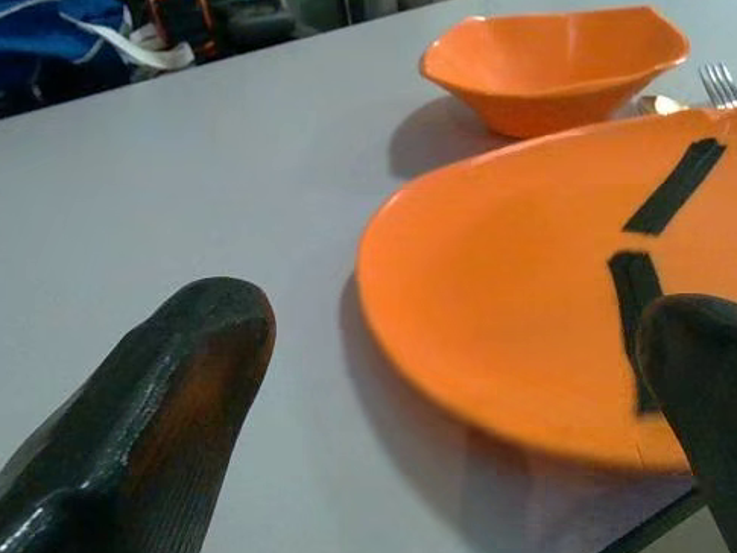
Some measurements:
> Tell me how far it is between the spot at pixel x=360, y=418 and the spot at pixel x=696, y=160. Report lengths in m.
0.221 meters
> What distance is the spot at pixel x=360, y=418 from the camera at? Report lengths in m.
0.231 meters
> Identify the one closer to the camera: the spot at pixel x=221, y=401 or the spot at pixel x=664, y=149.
the spot at pixel x=221, y=401
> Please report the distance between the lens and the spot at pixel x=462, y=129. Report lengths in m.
0.434 meters
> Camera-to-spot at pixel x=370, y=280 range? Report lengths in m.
0.262 meters
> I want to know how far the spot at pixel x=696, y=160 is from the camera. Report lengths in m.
0.309 meters
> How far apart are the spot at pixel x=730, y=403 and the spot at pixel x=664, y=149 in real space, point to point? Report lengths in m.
0.280 meters
